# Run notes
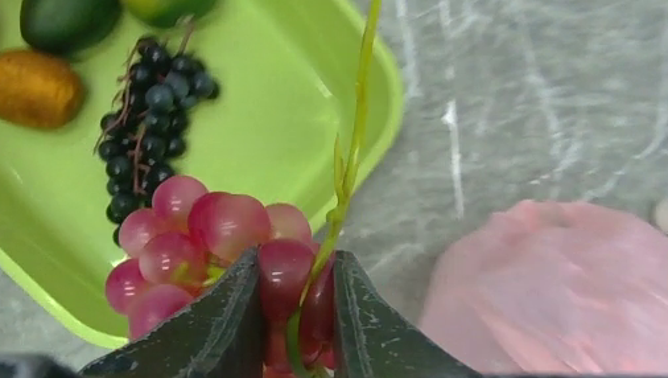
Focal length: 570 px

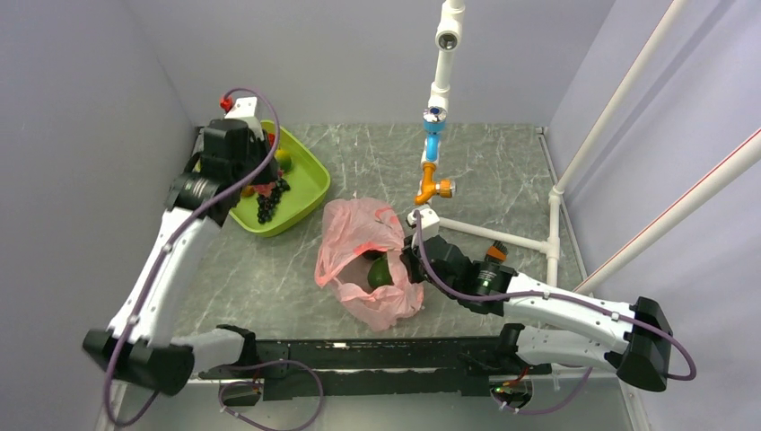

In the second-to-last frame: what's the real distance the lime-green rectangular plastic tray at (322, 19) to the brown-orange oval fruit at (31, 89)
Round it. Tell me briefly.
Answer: Looks like 21 cm.
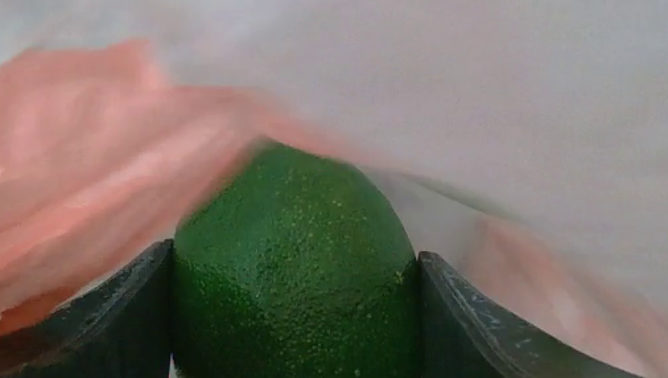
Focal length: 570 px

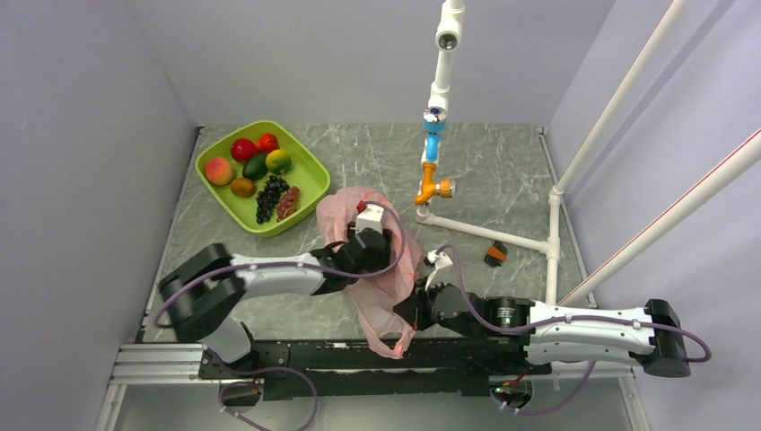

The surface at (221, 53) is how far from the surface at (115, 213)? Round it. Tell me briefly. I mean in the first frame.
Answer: ~15 cm
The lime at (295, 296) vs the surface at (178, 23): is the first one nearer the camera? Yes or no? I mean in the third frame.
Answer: Yes
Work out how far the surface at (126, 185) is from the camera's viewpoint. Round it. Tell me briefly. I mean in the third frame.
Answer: Approximately 20 cm.
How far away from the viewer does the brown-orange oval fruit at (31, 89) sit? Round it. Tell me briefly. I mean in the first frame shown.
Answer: Roughly 39 cm from the viewpoint.
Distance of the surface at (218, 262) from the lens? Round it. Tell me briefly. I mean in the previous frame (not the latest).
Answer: Approximately 12 cm.
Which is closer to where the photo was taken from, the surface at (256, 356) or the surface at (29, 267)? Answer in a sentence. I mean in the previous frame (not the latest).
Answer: The surface at (256, 356) is closest.
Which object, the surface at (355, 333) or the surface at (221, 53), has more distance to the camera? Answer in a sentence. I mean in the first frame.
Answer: The surface at (221, 53) is further.
